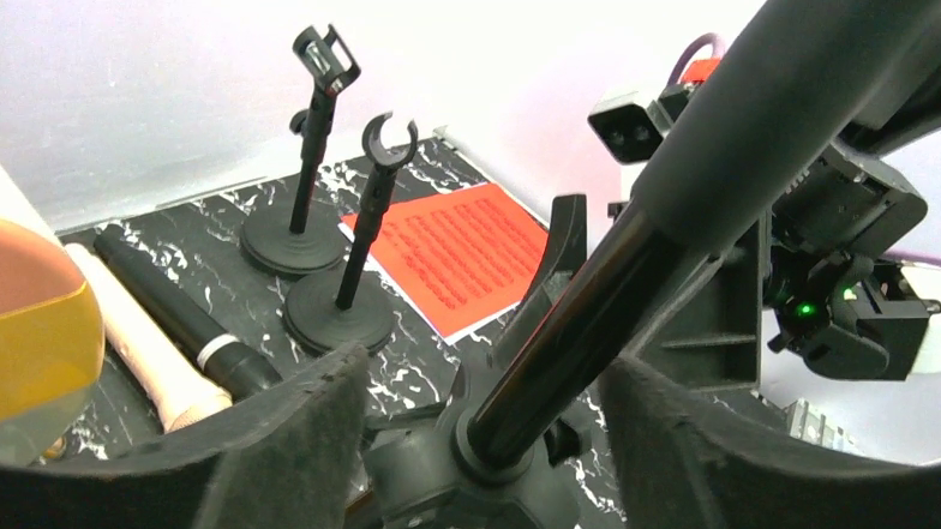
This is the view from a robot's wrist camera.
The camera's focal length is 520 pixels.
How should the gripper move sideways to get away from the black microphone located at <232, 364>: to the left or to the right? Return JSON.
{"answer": "right"}
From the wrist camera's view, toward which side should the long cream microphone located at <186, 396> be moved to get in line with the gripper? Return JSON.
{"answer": "right"}
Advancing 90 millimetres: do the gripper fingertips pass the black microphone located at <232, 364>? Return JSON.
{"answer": false}
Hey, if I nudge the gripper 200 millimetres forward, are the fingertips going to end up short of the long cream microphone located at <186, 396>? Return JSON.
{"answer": false}
